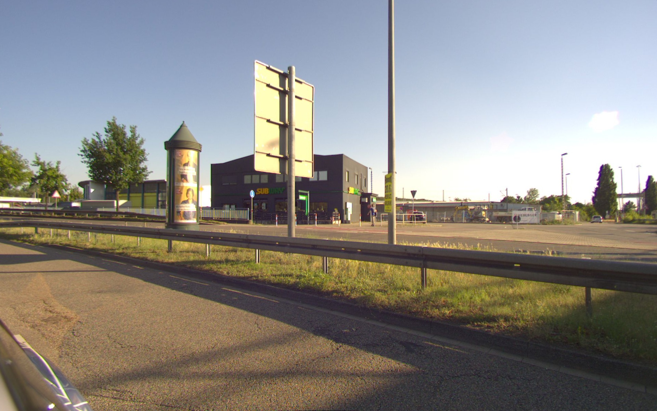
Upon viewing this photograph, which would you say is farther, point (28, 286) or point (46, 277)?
point (46, 277)

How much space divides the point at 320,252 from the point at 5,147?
3392 centimetres

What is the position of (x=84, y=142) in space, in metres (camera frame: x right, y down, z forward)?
(-22.95, -5.79, 32.79)

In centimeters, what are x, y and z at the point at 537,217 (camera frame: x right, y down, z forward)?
(3051, 185, 4873)

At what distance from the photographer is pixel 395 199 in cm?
810

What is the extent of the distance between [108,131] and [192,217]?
25.0 meters

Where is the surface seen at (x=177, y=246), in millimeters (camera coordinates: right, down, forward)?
(-4795, 1351, 11249)

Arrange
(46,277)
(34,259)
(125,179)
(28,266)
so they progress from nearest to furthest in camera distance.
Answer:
(46,277)
(28,266)
(34,259)
(125,179)

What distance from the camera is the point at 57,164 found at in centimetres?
4049

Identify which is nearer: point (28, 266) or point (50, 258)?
point (28, 266)

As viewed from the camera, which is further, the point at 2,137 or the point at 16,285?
the point at 2,137

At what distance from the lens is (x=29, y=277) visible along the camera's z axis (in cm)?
770

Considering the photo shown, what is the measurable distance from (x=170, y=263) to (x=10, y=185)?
25.9m

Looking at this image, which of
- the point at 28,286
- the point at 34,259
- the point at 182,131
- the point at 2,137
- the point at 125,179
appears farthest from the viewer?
the point at 125,179

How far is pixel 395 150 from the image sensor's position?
822 cm

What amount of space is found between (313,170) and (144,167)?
30505 millimetres

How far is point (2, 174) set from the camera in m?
25.6

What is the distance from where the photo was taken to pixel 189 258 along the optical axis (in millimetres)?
8773

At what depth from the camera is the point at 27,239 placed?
15955 millimetres

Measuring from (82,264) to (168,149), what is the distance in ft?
26.5

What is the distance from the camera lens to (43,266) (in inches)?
354

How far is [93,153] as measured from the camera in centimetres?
3353

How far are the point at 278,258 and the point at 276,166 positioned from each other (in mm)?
2657
